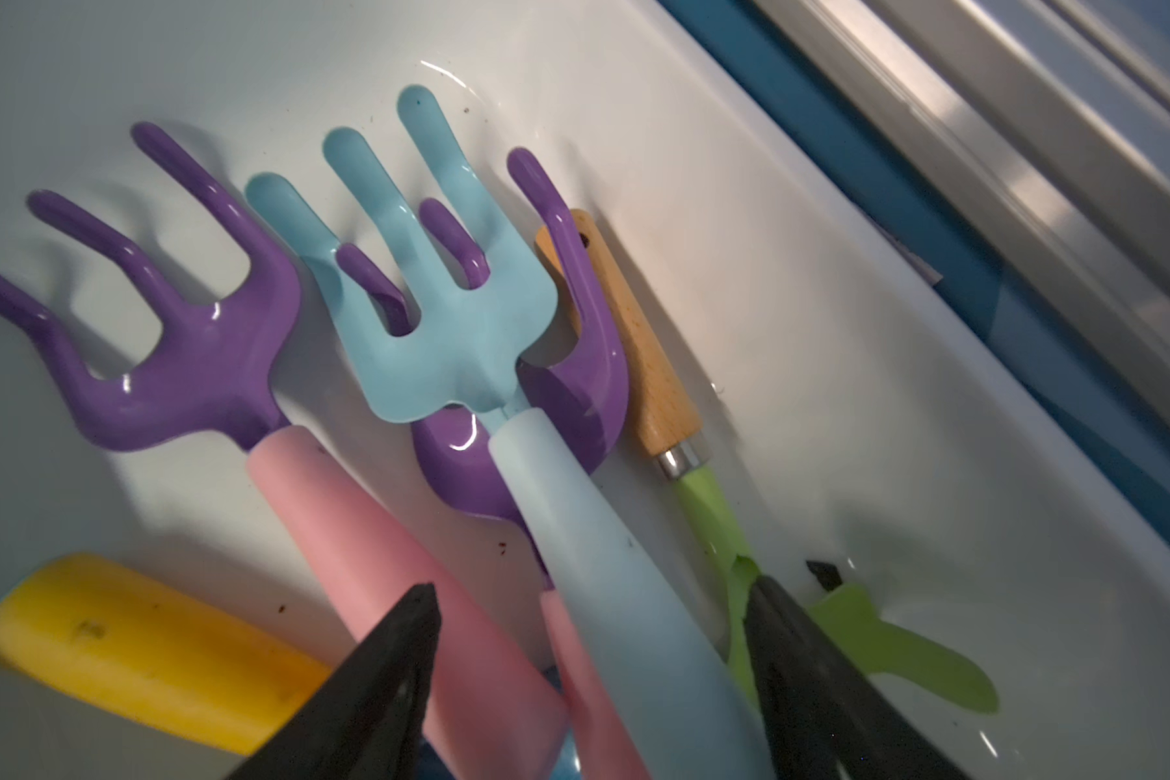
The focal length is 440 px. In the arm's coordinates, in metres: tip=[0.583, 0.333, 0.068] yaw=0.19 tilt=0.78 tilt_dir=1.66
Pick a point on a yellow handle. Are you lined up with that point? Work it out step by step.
Yellow handle: at (138, 649)
Spot straight below the gripper: (579, 627)
Offset right in the image ≈ -0.104 m
Offset up in the image ≈ -0.007 m
Image right, in the arm's axes = (cos(yaw), sin(yaw)) = (cos(0.19), sin(0.19)) = (0.982, 0.189)
Image up, in the arm's axes = (-sin(yaw), cos(yaw)) = (-0.189, 0.982)
Move = offset right · image right + offset up · image up = -0.104 · (0.982, 0.189) + (-0.007) · (-0.189, 0.982) = (-0.101, -0.027) m
Goal = tip + move = (0.583, 0.333) + (-0.101, -0.027) = (0.482, 0.306) m
Length of the move = √((-0.101)² + (-0.027)²) = 0.105 m
Lined up (within 0.02 m)? 0.105 ≥ 0.02, so no
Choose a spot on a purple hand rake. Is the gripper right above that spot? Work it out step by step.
Purple hand rake: at (180, 364)
Spot straight below the gripper: (579, 627)
Offset right in the image ≈ -0.114 m
Offset up in the image ≈ 0.060 m
Image right, in the arm's axes = (cos(yaw), sin(yaw)) = (cos(0.19), sin(0.19)) = (0.982, 0.189)
Image up, in the arm's axes = (-sin(yaw), cos(yaw)) = (-0.189, 0.982)
Move = offset right · image right + offset up · image up = -0.114 · (0.982, 0.189) + 0.060 · (-0.189, 0.982) = (-0.123, 0.037) m
Goal = tip + move = (0.583, 0.333) + (-0.123, 0.037) = (0.460, 0.370) m
Length of the move = √((-0.123)² + 0.037²) = 0.128 m
Lined up (within 0.02 m)? 0.128 ≥ 0.02, so no
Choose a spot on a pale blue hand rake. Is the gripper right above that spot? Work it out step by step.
Pale blue hand rake: at (442, 338)
Spot straight below the gripper: (579, 627)
Offset right in the image ≈ -0.041 m
Offset up in the image ≈ 0.070 m
Image right, in the arm's axes = (cos(yaw), sin(yaw)) = (cos(0.19), sin(0.19)) = (0.982, 0.189)
Image up, in the arm's axes = (-sin(yaw), cos(yaw)) = (-0.189, 0.982)
Move = offset right · image right + offset up · image up = -0.041 · (0.982, 0.189) + 0.070 · (-0.189, 0.982) = (-0.053, 0.061) m
Goal = tip + move = (0.583, 0.333) + (-0.053, 0.061) = (0.530, 0.394) m
Length of the move = √((-0.053)² + 0.061²) = 0.081 m
Lined up (within 0.02 m)? 0.081 ≥ 0.02, so no
